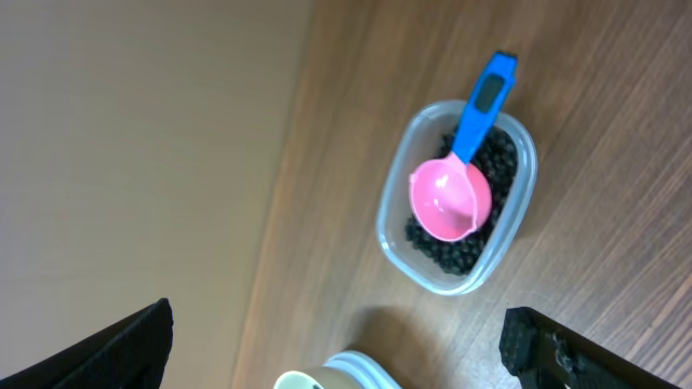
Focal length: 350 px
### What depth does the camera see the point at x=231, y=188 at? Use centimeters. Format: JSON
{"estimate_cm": 57.5}

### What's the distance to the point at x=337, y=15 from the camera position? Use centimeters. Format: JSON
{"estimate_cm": 49.1}

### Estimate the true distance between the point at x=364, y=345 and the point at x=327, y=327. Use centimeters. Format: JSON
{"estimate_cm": 8.0}

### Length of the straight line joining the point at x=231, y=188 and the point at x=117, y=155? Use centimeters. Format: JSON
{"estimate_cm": 17.3}

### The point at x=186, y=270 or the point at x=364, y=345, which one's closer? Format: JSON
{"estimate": "point at x=364, y=345"}

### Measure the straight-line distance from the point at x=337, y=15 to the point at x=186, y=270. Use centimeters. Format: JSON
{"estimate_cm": 47.0}

